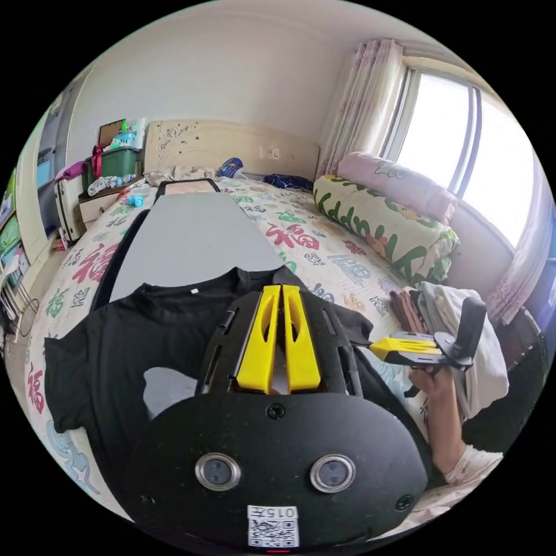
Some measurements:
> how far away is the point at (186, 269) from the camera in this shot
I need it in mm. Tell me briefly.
The point at (186, 269) is at a depth of 467 mm.
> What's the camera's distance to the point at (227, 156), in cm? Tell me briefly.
In this image, the depth of the point at (227, 156) is roughly 171 cm.
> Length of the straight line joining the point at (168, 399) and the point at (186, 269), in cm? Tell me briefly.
The distance from the point at (168, 399) to the point at (186, 269) is 38 cm.
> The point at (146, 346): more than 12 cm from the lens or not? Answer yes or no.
yes
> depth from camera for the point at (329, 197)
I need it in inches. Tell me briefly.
The camera sees the point at (329, 197) at a depth of 48 in.
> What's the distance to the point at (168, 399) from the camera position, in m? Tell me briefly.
The point at (168, 399) has a depth from the camera of 0.21 m.
